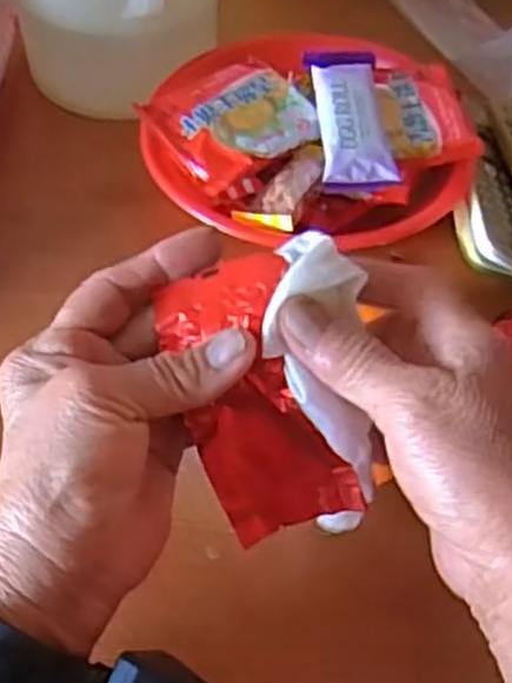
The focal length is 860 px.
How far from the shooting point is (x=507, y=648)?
285mm

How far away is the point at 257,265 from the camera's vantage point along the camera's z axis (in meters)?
0.334

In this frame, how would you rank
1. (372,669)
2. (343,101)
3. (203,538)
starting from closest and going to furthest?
(372,669)
(203,538)
(343,101)

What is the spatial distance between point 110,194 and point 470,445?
33.0cm

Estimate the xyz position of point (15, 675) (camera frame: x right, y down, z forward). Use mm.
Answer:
(-77, 107, 263)

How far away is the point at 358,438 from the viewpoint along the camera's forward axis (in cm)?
32.5

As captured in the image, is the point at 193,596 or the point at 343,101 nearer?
the point at 193,596

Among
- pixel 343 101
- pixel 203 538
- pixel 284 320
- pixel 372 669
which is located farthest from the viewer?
pixel 343 101

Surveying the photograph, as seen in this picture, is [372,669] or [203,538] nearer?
[372,669]

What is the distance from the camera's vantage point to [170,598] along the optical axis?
0.363 m

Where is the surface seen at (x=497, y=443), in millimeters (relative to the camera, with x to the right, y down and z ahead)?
(79, 34, 281)

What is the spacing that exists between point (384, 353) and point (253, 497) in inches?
3.32

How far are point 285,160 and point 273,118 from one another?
0.025 metres

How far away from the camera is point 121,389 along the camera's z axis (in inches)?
11.70

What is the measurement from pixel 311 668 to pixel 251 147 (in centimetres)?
28.5

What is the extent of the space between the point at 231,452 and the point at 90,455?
71 mm

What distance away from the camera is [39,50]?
0.576 meters

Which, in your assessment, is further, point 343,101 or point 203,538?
point 343,101

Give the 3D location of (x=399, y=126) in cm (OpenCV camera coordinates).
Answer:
(8.1, -11.9, 50.8)

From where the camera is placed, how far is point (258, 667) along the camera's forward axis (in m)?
0.351

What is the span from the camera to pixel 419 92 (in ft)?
1.739

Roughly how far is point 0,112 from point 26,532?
384 millimetres

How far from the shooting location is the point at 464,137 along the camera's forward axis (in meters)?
0.503
